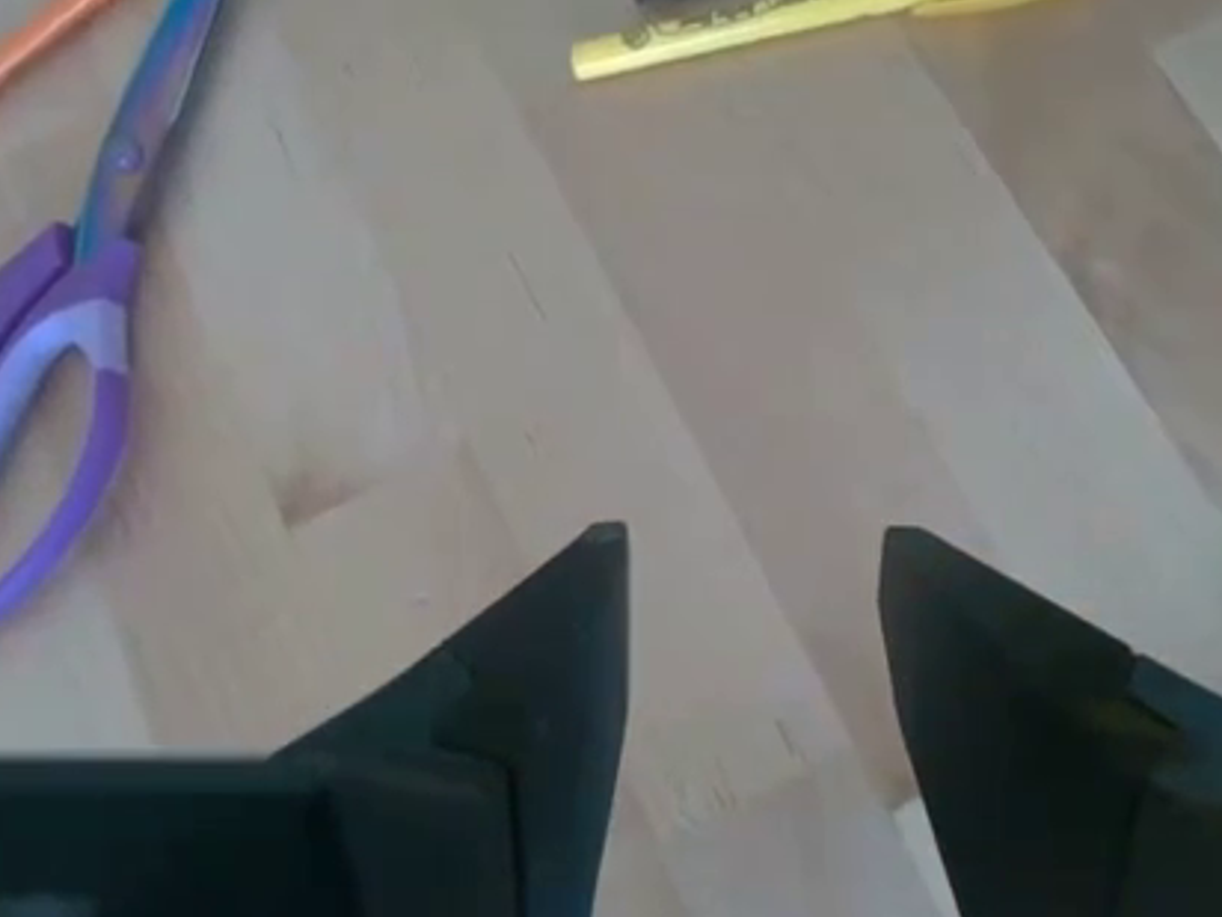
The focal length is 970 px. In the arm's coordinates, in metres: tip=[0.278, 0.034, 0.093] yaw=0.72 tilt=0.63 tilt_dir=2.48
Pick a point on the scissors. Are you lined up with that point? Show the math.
Scissors: pixel (45, 310)
Going straight down, the gripper lands at: (776, 628)
Gap right in the image ≈ -0.173 m
Gap up in the image ≈ 0.074 m
Image right, in the arm's axes = (cos(yaw), sin(yaw)) = (cos(0.72), sin(0.72)) = (0.752, 0.659)
Image up, in the arm's axes = (-sin(yaw), cos(yaw)) = (-0.659, 0.752)
Move = gap right * image right + gap up * image up = -0.173 * (0.752, 0.659) + 0.074 * (-0.659, 0.752) = (-0.179, -0.058) m
Goal = tip + move = (0.278, 0.034) + (-0.179, -0.058) = (0.099, -0.024) m
Length of the move = sqrt((-0.179)^2 + (-0.058)^2) = 0.188 m
Lined up (within 0.02 m)? 0.188 >= 0.02, so no
